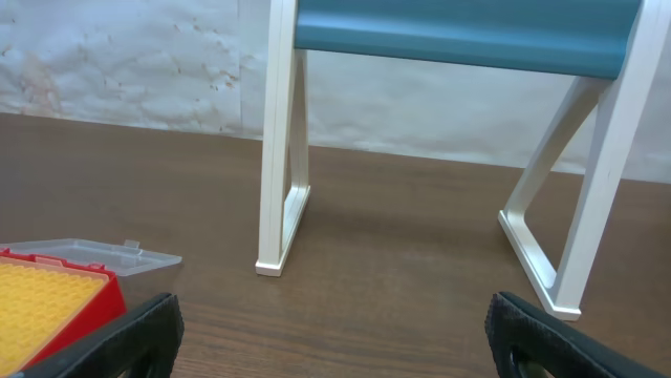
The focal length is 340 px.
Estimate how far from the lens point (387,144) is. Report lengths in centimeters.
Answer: ~62.9 centimeters
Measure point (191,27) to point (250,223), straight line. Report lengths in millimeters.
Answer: ~372 millimeters
